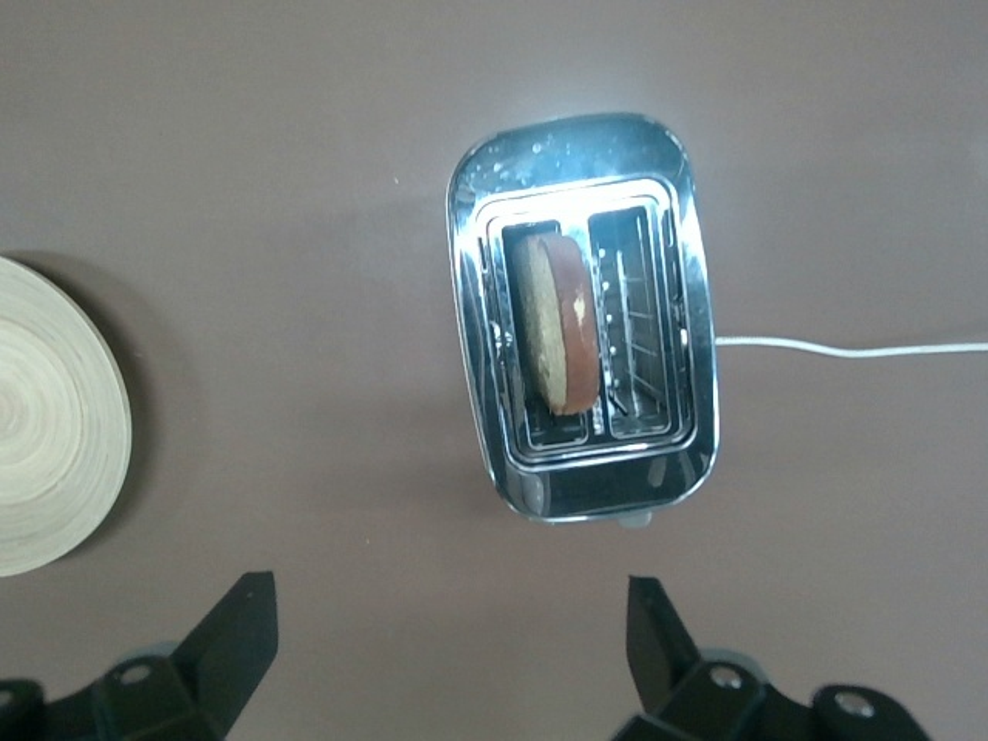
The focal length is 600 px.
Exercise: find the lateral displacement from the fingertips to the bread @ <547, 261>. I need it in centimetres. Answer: right: 3.9 cm
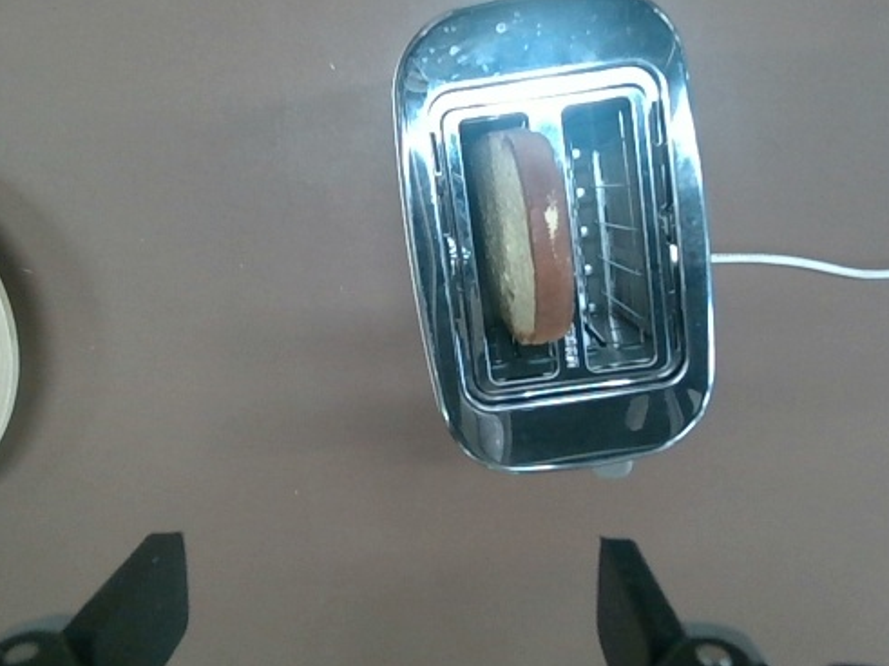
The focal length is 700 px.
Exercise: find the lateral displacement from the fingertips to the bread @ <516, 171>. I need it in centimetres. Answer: right: 4.4 cm
